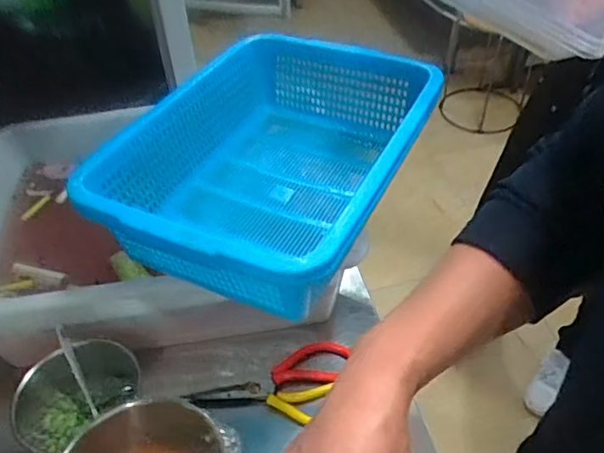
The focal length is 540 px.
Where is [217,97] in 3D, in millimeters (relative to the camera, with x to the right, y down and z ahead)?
(-106, -163, 683)

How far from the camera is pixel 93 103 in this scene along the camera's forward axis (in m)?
0.847

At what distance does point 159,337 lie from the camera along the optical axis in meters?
0.673

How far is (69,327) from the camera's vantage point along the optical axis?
617mm

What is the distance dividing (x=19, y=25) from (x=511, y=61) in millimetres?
2385

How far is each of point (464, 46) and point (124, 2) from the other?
2262mm

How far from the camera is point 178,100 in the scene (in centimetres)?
63.8

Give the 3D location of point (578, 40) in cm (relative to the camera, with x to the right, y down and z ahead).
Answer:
(26.9, -18.1, 52.7)

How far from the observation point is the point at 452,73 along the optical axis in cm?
263.6

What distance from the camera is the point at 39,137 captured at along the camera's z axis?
0.826m

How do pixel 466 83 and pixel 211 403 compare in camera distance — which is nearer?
pixel 211 403

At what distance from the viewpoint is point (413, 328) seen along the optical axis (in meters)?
0.368

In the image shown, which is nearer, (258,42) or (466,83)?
(258,42)

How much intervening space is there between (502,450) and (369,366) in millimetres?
1241

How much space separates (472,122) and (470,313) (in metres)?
2.288

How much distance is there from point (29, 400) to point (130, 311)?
0.463 ft

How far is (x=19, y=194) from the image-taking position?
0.792 metres

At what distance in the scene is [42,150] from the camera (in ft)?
2.739

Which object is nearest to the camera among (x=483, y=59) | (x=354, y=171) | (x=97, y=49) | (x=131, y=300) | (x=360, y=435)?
(x=360, y=435)

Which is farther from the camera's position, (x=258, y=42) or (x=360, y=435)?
(x=258, y=42)

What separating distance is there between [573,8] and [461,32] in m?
2.187

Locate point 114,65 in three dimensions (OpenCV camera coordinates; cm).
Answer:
(-27.5, -23.5, 79.4)

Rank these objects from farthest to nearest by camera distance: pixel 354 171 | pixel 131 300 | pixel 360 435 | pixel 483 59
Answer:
pixel 483 59
pixel 354 171
pixel 131 300
pixel 360 435
